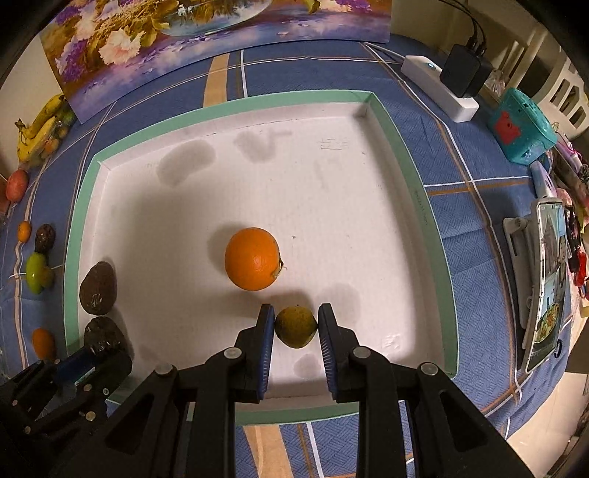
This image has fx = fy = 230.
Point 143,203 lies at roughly 0.161 m from the camera.
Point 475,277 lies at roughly 0.137 m from the camera.
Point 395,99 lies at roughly 0.187 m from the camera.
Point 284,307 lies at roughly 0.137 m from the camera.
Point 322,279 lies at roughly 0.141 m from the camera.
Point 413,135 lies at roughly 0.171 m from the camera.
